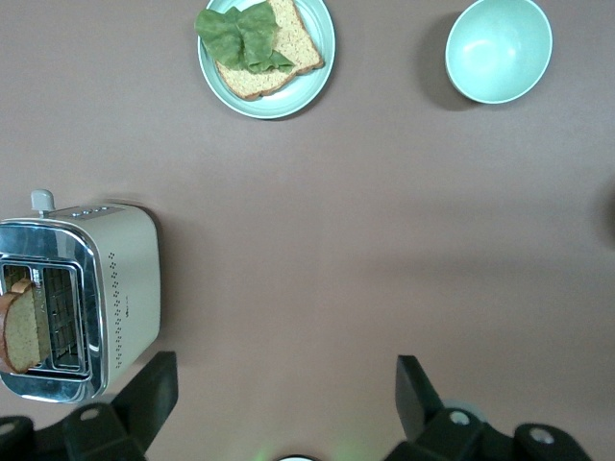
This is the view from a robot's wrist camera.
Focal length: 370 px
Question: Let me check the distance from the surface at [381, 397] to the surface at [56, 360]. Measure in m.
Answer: A straight line from the surface at [381, 397] to the surface at [56, 360] would be 0.507 meters long.

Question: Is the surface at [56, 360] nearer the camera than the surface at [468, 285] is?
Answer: yes

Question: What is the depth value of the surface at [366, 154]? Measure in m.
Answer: Measured from the camera, the surface at [366, 154] is 0.576 meters away.

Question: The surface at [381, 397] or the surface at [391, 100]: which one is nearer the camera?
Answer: Weighing the surface at [381, 397] against the surface at [391, 100] for camera distance, the nearer is the surface at [391, 100].

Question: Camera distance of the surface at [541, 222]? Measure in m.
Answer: From where the picture was taken, the surface at [541, 222] is about 0.579 meters away.

